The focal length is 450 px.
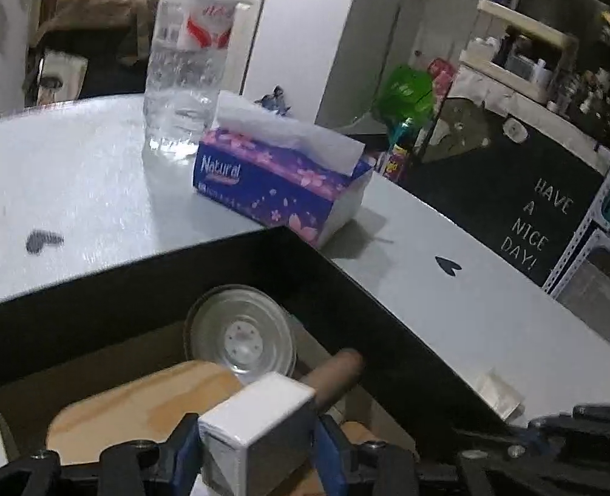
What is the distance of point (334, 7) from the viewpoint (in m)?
1.483

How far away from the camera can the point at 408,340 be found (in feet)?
0.590

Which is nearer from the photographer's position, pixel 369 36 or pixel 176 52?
pixel 176 52

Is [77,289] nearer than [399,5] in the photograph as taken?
Yes

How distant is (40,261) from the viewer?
246 mm

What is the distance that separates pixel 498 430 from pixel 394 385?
5.1 cm

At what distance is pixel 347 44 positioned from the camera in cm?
153.7

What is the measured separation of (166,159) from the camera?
0.398m

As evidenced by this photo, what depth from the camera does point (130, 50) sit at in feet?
3.069

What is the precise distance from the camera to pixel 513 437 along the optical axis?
0.145 meters

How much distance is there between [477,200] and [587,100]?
51.7cm

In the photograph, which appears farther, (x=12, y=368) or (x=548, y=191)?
(x=548, y=191)

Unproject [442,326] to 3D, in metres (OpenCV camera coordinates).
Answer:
(0.098, 0.052, 0.308)

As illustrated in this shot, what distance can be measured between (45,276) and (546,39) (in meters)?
1.463

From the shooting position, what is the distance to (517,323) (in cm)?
34.3

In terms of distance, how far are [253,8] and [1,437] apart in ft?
6.360

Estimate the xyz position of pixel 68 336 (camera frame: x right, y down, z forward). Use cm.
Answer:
(-9.3, 3.3, 15.9)
